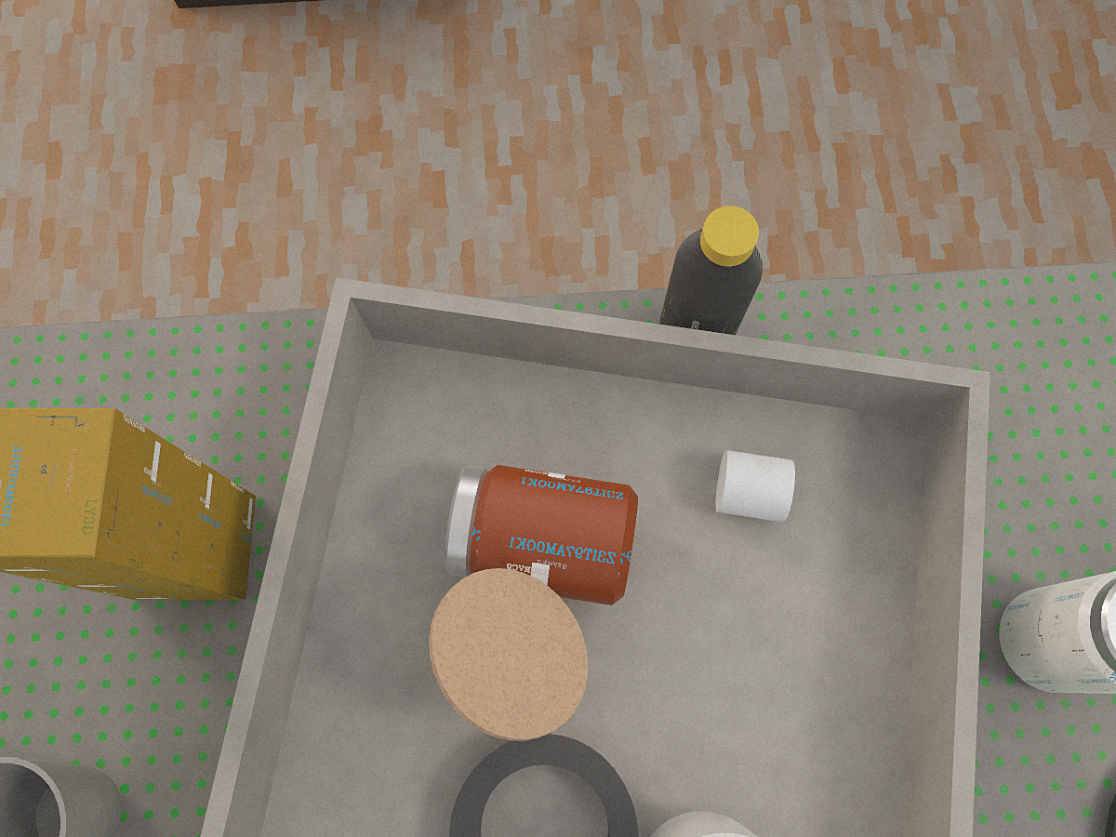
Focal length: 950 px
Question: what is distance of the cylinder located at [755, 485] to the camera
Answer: about 0.584m

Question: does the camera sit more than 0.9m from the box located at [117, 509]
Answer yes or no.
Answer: no

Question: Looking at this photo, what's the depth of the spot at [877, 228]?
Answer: about 1.684m

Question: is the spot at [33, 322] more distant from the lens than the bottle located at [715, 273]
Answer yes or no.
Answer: yes

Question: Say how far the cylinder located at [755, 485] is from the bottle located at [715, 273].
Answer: about 0.136m

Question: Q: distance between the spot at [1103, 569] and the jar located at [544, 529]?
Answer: about 0.364m

